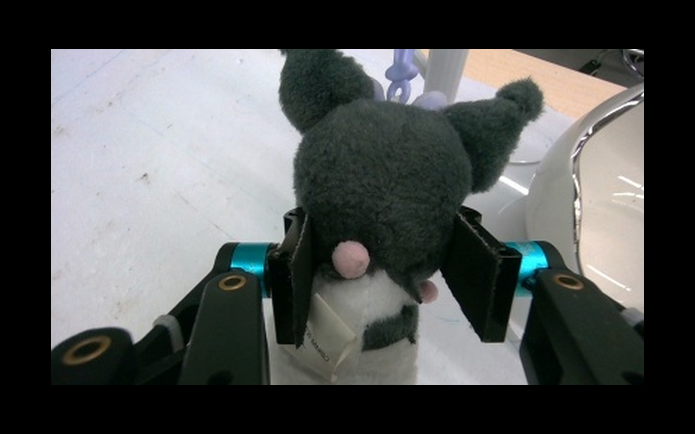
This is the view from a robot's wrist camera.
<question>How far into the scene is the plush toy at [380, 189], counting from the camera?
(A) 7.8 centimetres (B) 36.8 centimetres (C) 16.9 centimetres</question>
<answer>(A) 7.8 centimetres</answer>
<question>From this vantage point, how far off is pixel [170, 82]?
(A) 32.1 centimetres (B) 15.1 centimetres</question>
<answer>(A) 32.1 centimetres</answer>
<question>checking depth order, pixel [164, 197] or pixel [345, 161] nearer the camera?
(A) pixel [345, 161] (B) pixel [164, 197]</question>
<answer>(A) pixel [345, 161]</answer>
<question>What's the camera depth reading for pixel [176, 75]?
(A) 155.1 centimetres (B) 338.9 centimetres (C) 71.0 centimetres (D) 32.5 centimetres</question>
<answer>(D) 32.5 centimetres</answer>
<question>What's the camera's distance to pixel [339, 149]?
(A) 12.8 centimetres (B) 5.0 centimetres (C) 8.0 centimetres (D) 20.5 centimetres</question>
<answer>(C) 8.0 centimetres</answer>
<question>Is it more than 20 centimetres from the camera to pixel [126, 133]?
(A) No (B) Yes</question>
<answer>(B) Yes</answer>
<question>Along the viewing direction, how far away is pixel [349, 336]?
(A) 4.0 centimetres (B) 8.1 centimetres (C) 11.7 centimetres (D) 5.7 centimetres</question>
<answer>(B) 8.1 centimetres</answer>
